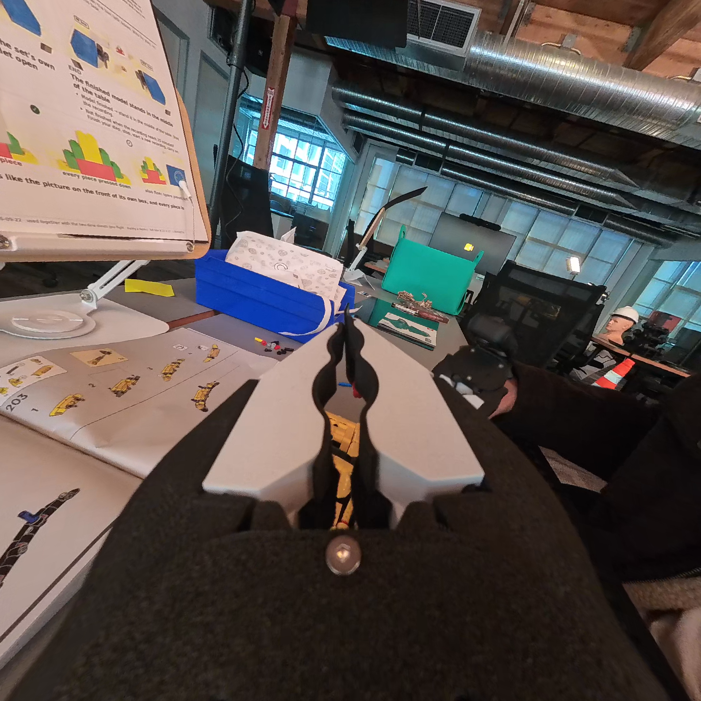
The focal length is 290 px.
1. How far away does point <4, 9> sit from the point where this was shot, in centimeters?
24 centimetres.
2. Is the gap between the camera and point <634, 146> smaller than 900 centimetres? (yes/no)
Yes.
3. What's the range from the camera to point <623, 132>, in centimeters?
362 centimetres.
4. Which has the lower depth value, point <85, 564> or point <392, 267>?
Point <85, 564>.
